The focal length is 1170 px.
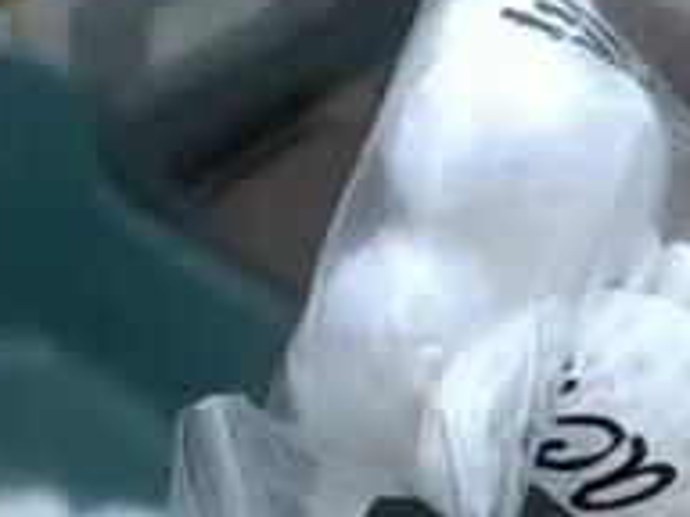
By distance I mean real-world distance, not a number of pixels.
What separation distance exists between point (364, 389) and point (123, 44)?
6.98 inches

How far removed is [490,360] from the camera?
0.116m

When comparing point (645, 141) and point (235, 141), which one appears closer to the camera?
point (645, 141)

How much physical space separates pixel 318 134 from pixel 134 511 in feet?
0.513

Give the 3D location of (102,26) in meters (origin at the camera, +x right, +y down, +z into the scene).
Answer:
(-0.056, -0.053, 0.273)

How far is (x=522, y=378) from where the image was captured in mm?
114

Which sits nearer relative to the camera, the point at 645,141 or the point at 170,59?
the point at 645,141

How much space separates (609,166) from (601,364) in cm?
2.2

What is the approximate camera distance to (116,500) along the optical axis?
263 millimetres

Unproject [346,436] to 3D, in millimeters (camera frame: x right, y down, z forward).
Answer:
(0, 19, 123)

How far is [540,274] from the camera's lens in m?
0.123

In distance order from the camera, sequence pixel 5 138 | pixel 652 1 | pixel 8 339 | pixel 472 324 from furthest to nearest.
pixel 652 1 > pixel 8 339 > pixel 5 138 > pixel 472 324

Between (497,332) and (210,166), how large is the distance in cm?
23.6

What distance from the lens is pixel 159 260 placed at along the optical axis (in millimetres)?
259

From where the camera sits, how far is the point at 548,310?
12.1 cm

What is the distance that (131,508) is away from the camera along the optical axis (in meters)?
0.260

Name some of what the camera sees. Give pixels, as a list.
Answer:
- white clear-wrapped packet [645, 346]

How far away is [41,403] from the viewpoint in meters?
0.279
